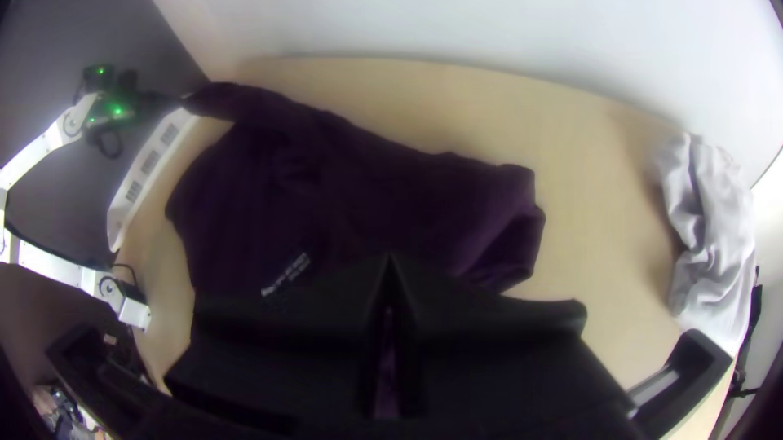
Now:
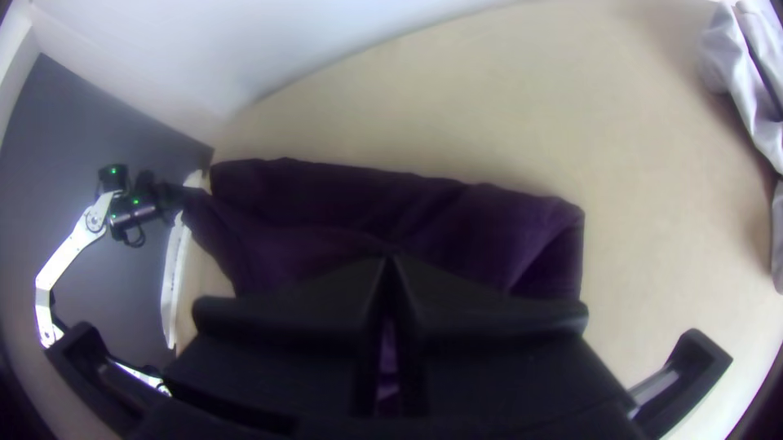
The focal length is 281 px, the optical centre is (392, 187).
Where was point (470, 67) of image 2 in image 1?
[495, 108]
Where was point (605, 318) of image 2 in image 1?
[545, 287]
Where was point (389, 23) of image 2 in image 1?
[436, 47]
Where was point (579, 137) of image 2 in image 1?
[552, 177]
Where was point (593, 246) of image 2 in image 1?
[545, 241]
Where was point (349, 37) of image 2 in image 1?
[398, 42]
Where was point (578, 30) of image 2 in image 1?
[576, 114]
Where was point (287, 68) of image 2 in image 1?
[330, 41]
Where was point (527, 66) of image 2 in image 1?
[534, 124]
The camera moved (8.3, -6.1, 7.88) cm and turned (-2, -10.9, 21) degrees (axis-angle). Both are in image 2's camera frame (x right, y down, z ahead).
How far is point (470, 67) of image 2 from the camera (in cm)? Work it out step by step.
Match in image 1: (495, 108)
Lens distortion: too large to triangulate
Depth by eye ~ 25.9 cm
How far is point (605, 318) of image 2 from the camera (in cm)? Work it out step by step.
Match in image 1: (545, 287)
Lens distortion: too large to triangulate
Depth by eye ~ 12.6 cm
